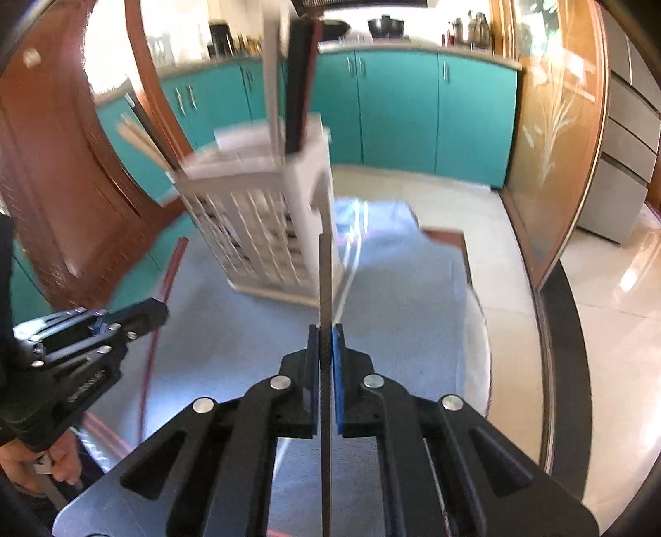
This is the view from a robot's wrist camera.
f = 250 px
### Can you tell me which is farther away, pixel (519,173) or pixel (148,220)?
pixel (519,173)

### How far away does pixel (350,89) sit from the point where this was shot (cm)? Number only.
112.4

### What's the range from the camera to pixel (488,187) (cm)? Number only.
124.1

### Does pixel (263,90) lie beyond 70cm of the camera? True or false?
True

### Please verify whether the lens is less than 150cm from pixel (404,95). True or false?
True

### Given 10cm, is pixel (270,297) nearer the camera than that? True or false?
False

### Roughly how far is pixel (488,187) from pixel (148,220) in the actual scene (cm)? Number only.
159.8

